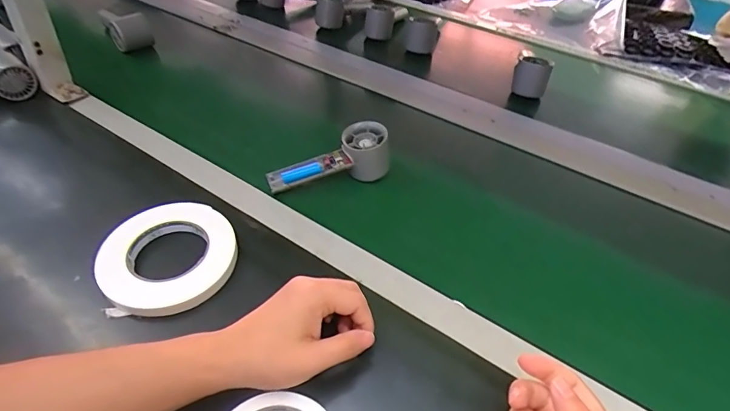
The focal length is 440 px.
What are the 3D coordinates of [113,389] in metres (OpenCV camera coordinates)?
(-0.183, 0.133, 0.321)

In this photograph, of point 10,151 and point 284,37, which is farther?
point 284,37

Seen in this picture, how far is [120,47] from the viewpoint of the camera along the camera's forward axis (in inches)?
33.95

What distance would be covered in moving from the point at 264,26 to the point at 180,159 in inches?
17.49

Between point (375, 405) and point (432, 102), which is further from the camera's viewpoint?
point (432, 102)

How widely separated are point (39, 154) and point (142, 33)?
30.7cm

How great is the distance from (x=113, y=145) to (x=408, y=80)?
1.539 ft

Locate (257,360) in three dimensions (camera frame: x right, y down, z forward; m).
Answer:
(-0.083, 0.120, 0.343)

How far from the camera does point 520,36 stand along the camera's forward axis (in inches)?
37.04

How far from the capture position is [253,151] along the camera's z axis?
3.839ft

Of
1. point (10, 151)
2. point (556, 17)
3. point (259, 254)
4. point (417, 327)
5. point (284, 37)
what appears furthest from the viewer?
point (556, 17)

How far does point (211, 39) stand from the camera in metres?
0.936

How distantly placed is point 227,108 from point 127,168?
517mm

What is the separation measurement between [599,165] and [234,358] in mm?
588

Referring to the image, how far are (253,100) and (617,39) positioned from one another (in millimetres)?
780

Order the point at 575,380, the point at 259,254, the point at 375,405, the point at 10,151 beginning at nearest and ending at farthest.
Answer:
1. the point at 575,380
2. the point at 375,405
3. the point at 259,254
4. the point at 10,151

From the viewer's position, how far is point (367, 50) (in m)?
0.915

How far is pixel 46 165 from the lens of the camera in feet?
1.956

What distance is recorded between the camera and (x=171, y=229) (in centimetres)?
48.3

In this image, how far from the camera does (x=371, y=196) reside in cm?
59.0

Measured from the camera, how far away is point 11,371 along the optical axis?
1.032 ft

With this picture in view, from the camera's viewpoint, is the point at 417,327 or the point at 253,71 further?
the point at 253,71

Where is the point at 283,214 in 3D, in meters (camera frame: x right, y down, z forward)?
(-0.097, 0.011, 0.528)
